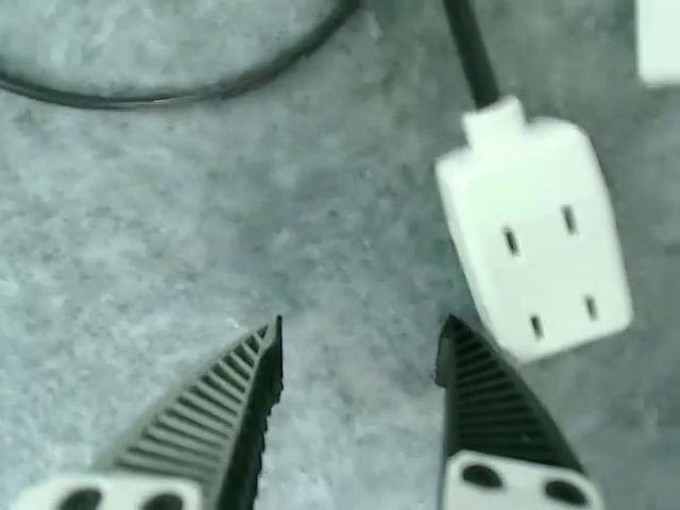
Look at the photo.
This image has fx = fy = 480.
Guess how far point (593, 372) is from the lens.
147 millimeters from the camera.
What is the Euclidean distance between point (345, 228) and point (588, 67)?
Around 71 millimeters.
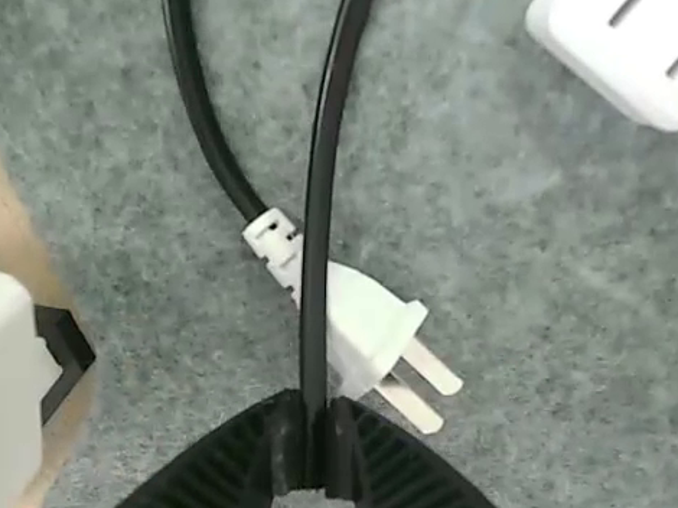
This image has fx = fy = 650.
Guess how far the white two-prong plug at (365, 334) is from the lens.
135 millimeters from the camera.
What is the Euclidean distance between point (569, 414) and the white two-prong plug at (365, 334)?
Around 65 millimeters.
